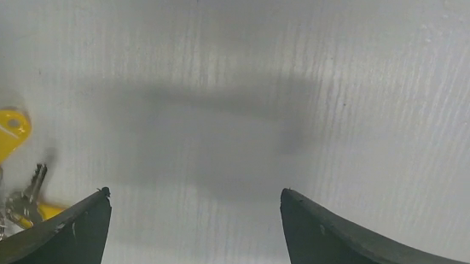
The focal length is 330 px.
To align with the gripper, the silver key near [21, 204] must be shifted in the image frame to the right.
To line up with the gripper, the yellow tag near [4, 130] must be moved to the right in this image.
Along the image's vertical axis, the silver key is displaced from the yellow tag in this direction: down.
